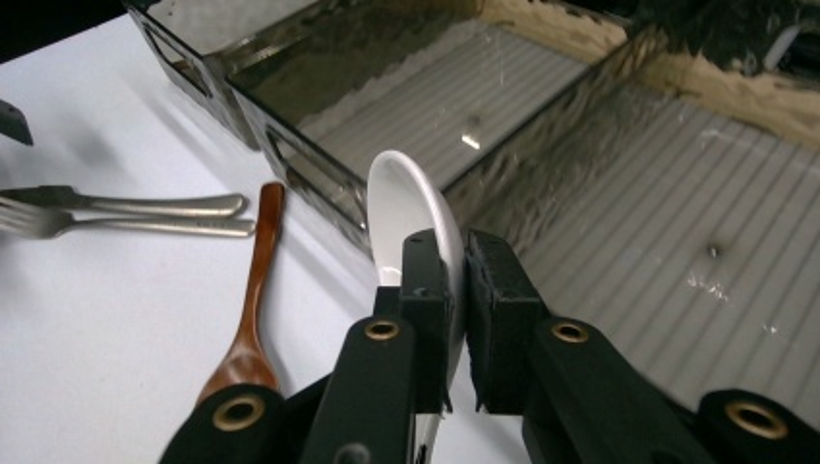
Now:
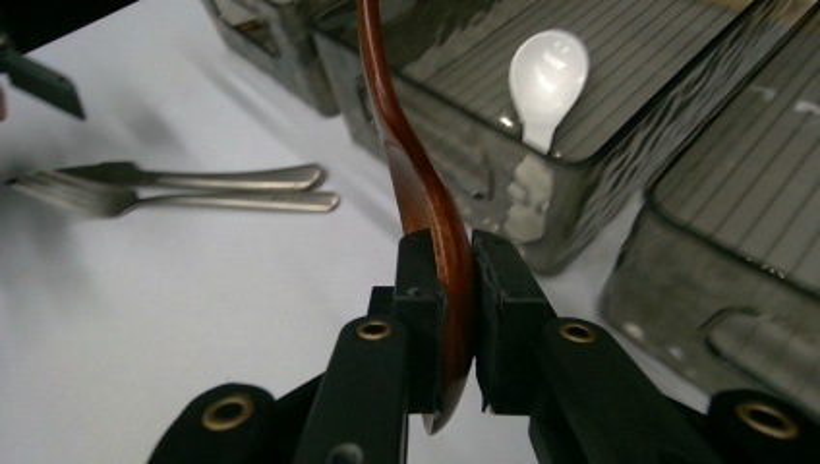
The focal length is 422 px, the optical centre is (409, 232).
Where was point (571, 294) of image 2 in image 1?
hidden
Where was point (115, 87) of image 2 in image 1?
[59, 112]
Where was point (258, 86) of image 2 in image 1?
[195, 117]
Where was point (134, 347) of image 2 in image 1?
[59, 357]
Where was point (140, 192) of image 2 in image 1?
[75, 215]
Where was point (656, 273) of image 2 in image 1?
hidden
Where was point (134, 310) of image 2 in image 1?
[61, 324]
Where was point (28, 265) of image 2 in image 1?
out of view
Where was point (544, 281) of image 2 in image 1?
hidden
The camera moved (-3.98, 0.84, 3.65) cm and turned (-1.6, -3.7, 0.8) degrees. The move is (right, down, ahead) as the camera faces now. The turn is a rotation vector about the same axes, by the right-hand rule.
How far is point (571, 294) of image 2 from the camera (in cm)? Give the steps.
In image 1: hidden, so can't triangulate
Depth ≈ 18.2 cm
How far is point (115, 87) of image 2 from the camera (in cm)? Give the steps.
In image 1: (59, 112)
Lens distortion: small
With the camera's turn undone = (59, 112) rotated by (1.6, 3.7, -0.8) degrees = (99, 110)
Parallax in y = 110 - 87 = 23 px
Pixels from centre = 110 - 232 = -122 px
Depth = (focal length × move down - pixels from centre × move ahead) / parallax = (422 × 0.84 - (-122) × 3.65) / 23 = (354.48 - (-445.3)) / 23 = 799.78 / 23 = 34.8 cm
